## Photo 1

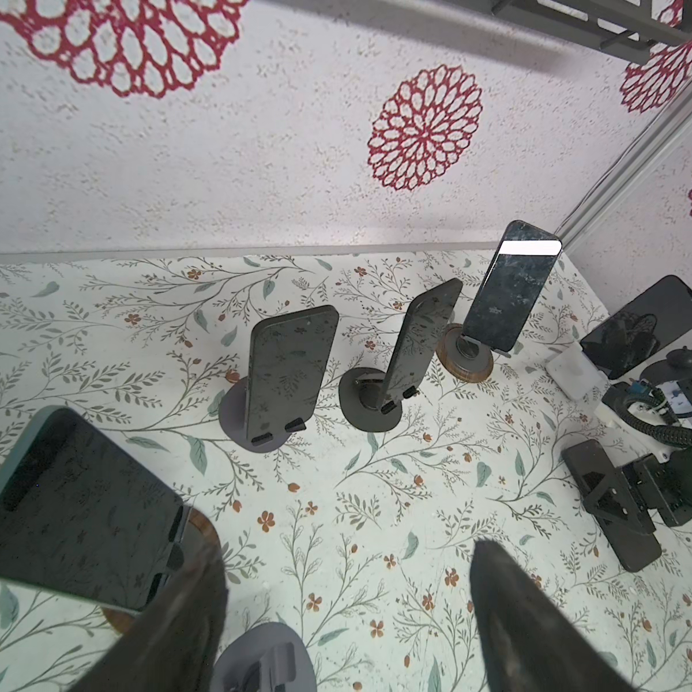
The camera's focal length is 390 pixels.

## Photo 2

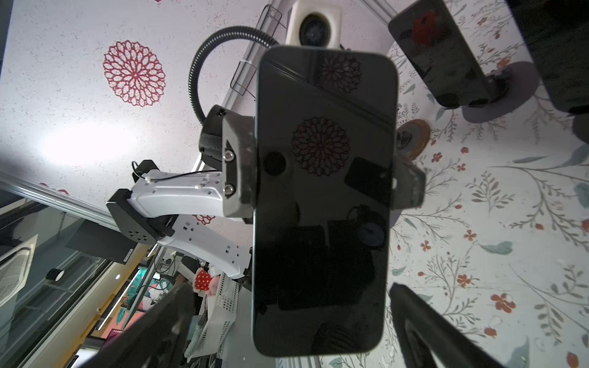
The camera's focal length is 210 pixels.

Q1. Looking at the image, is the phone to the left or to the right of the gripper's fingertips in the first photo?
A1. left

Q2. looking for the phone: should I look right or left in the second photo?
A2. right

